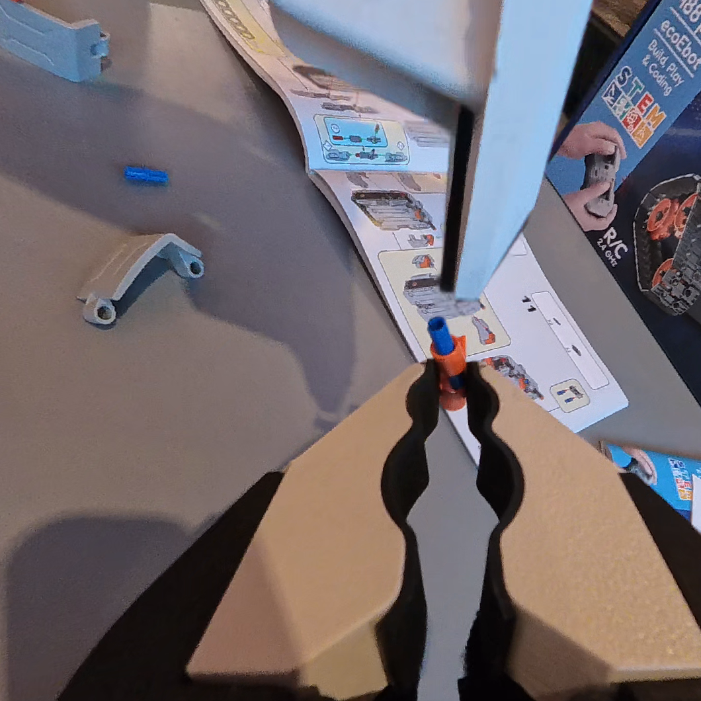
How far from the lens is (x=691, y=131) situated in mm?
301

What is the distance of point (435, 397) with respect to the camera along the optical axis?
0.428 ft

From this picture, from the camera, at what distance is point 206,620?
0.072 m

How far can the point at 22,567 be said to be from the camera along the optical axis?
6.56 inches

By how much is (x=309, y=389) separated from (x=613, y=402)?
0.179m

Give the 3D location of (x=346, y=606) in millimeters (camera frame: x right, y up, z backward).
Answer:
(-1, -35, -70)

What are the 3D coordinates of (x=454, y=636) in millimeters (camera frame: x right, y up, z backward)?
(39, -108, -186)

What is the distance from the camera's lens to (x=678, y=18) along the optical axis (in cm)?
30.2

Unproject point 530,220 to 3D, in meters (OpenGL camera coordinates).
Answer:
(0.125, 0.089, -0.365)

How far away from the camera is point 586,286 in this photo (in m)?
0.347

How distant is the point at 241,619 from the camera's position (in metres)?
0.071

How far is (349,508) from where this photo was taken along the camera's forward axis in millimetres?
87

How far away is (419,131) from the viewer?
0.344 meters
